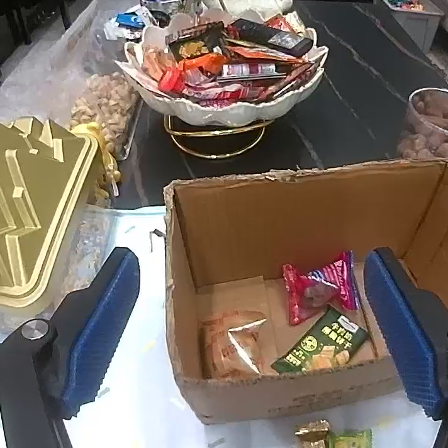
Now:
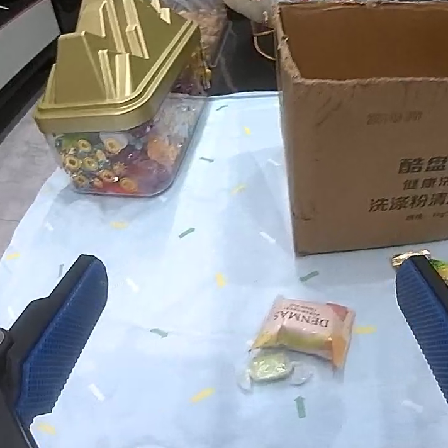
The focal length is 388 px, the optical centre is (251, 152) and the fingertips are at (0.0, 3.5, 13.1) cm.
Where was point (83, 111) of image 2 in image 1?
out of view
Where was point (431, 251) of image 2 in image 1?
[330, 420]
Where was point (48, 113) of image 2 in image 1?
out of view
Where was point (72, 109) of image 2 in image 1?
out of view
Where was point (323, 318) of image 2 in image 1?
out of view
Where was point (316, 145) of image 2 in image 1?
[206, 402]
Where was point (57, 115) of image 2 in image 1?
out of view
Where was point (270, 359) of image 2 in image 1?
out of view
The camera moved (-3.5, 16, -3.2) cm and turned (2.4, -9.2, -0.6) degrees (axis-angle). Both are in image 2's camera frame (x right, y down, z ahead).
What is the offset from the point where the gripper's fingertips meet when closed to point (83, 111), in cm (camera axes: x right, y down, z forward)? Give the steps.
Match in image 1: out of view, so can't triangulate
Depth ≈ 30.5 cm
Right of the camera ≈ -14.2 cm
Down from the camera ≈ -3.5 cm
Offset = (right, down, depth) − fingertips = (-14.2, -3.5, 30.5) − (0.0, 3.5, 13.1) = (-14.2, -7.0, 17.4) cm
If I closed now, would that point be between the fingertips? no
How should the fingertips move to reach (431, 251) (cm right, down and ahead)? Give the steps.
Match in image 1: (330, 420)
Lens distortion: too large to triangulate
Depth ≈ 27.8 cm
Right of the camera ≈ 14.3 cm
Down from the camera ≈ 7.8 cm
Offset = (right, down, depth) − fingertips = (14.3, 7.8, 27.8) − (0.0, 3.5, 13.1) = (14.3, 4.3, 14.7) cm
If I closed now, would that point be between the fingertips? no
